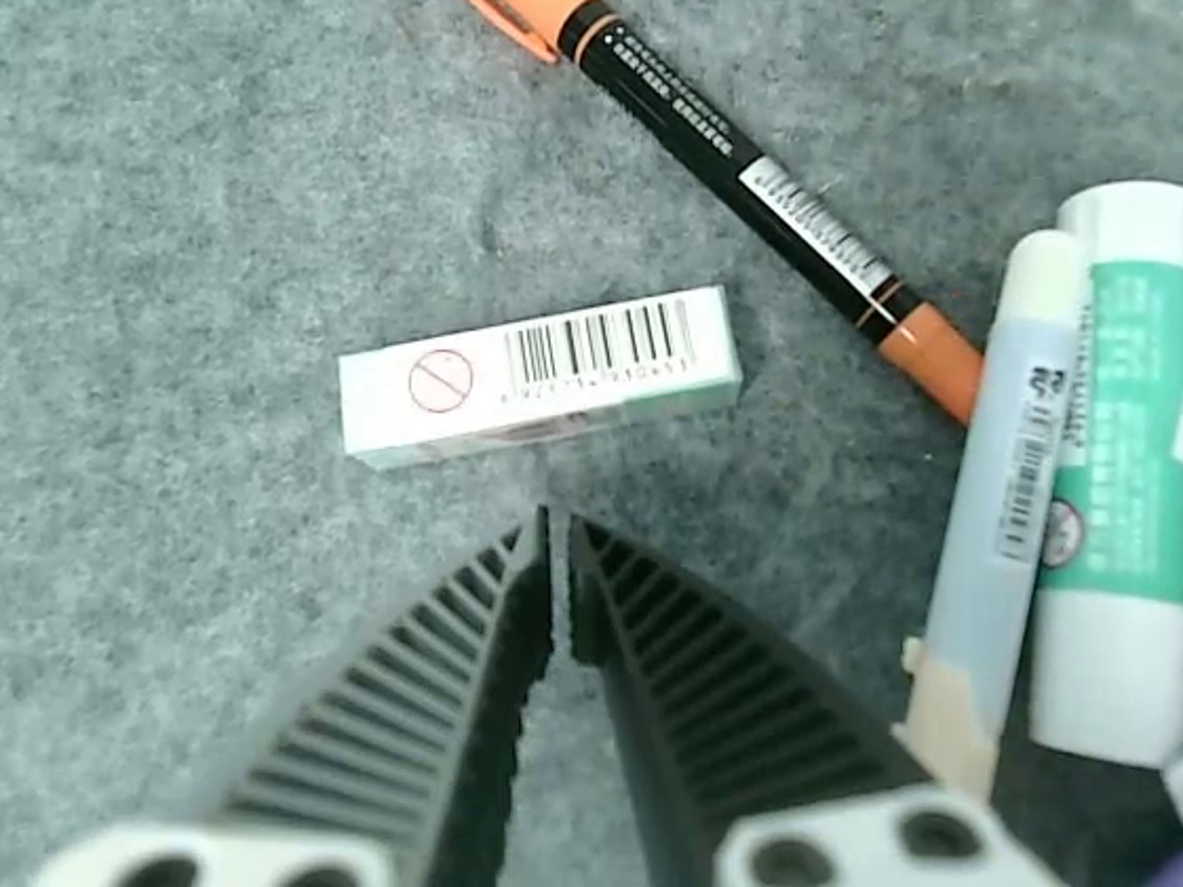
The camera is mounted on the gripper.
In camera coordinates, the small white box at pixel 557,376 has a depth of 140 mm.
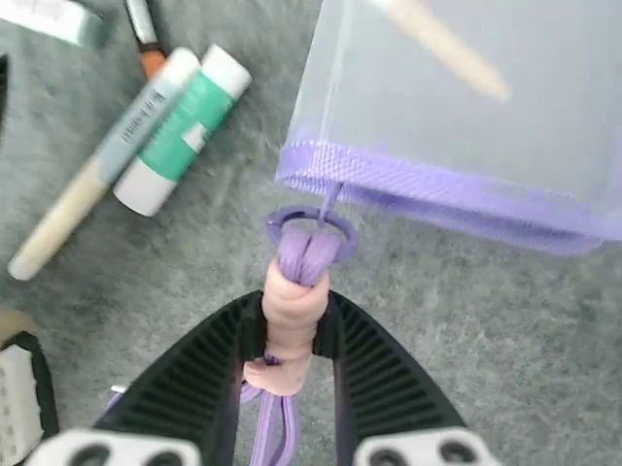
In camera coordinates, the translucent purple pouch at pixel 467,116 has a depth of 206 mm.
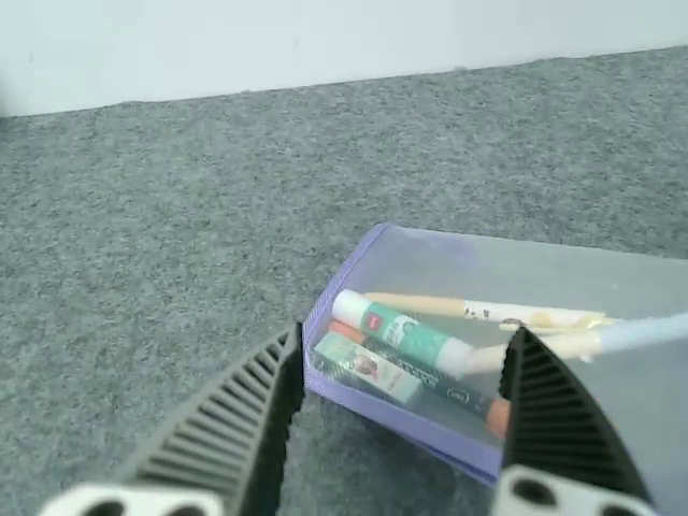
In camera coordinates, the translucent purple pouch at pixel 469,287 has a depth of 303 mm.
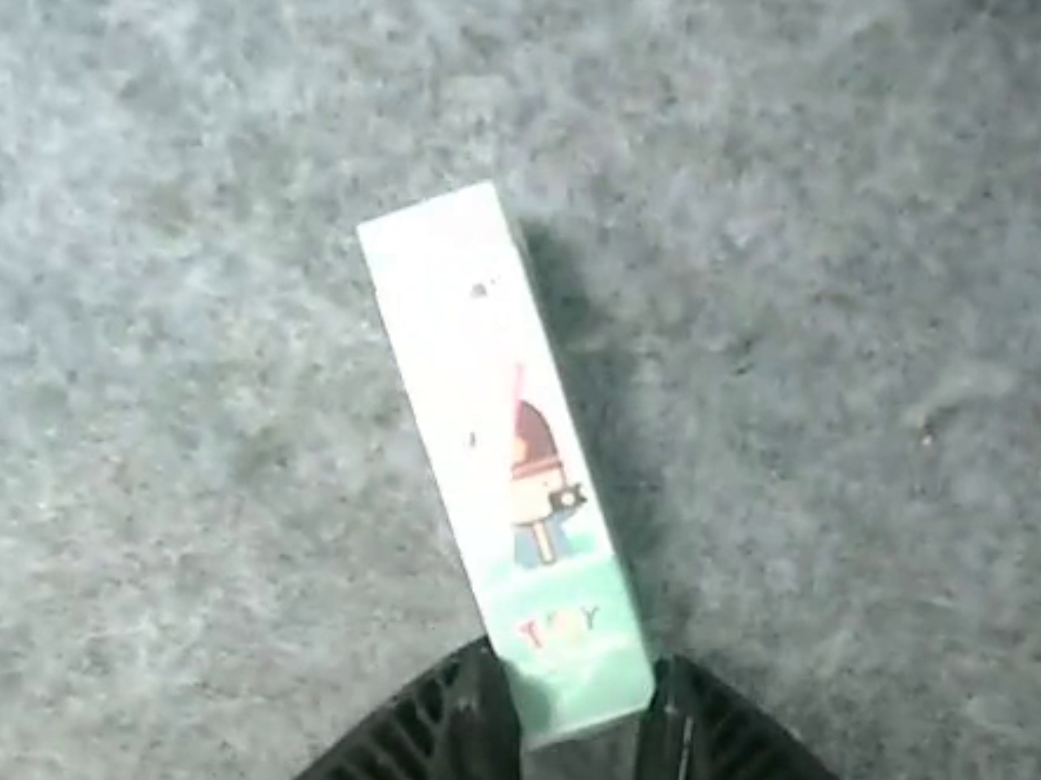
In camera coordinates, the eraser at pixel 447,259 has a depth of 110 mm.
